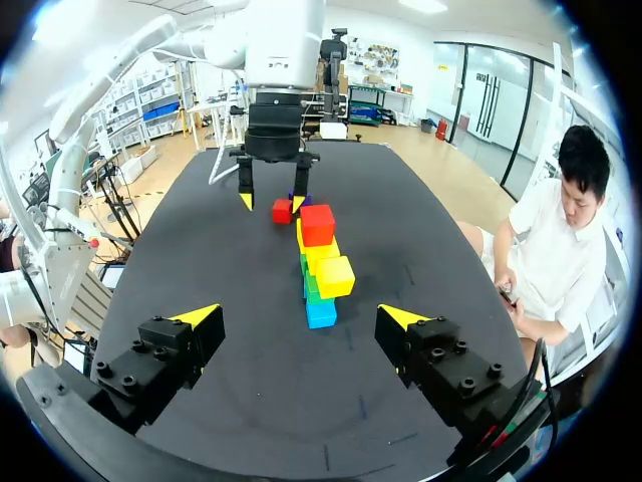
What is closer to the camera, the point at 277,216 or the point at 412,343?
the point at 412,343

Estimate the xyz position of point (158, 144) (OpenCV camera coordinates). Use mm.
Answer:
(-2869, -1732, 3088)

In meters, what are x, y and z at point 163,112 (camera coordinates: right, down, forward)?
(-2.900, -2.425, 3.001)

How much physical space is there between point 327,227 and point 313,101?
3785 millimetres

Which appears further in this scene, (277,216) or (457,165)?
(457,165)

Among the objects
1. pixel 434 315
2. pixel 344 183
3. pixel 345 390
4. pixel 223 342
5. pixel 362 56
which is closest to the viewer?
pixel 345 390

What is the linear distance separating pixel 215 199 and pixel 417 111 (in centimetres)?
497.4

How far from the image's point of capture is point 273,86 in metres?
0.209

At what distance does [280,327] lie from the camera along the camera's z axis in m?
0.239

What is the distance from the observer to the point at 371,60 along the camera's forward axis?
122.53 inches

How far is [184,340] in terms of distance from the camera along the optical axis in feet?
0.203

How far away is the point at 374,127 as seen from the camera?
3.480 metres

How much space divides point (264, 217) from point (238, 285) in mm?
149

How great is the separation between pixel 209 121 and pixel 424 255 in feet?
14.052

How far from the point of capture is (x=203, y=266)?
30.1 cm

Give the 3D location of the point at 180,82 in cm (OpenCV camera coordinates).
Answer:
(-249.9, -296.0, 279.4)

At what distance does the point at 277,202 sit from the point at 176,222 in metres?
0.218

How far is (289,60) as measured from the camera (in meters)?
0.182

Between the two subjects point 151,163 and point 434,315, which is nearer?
point 434,315

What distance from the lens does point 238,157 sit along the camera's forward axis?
0.293 meters

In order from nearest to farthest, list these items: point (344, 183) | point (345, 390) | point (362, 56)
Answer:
point (345, 390)
point (344, 183)
point (362, 56)

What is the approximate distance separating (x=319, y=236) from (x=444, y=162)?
333.0 centimetres

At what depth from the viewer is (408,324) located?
7.2 cm
